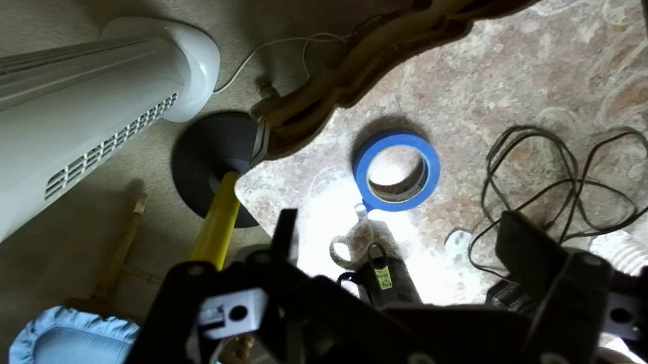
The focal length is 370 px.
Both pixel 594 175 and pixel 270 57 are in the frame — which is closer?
pixel 594 175

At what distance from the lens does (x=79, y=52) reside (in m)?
0.549

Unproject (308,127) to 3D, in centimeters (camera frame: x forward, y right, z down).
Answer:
(55.2, -2.8, -8.3)

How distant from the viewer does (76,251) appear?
1.196m

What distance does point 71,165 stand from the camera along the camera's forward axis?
1.481 feet

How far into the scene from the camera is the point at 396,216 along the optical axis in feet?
1.721

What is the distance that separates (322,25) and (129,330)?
32.72 inches

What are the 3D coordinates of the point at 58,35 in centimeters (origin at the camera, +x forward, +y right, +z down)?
(93.5, -67.6, -37.2)

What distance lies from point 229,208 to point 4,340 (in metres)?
1.127

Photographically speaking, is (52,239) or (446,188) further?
(52,239)

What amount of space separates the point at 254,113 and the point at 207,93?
0.322m

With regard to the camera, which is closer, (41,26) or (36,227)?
(41,26)

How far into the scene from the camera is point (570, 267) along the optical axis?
0.364 ft

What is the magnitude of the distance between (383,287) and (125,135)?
46.8 centimetres

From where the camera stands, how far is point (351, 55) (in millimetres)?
571

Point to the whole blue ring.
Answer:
(434, 169)

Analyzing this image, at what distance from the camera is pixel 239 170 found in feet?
3.588

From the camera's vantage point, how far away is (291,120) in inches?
23.98
